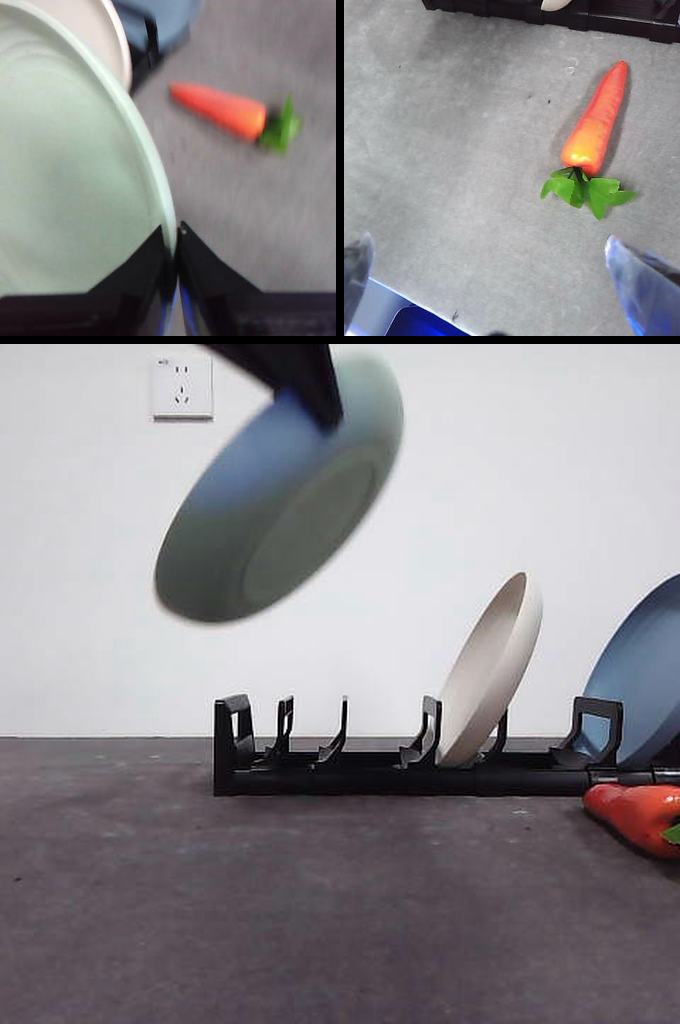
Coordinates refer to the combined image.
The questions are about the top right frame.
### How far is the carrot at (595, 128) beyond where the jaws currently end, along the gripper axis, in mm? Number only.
205

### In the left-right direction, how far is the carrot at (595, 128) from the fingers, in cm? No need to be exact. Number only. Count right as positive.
10

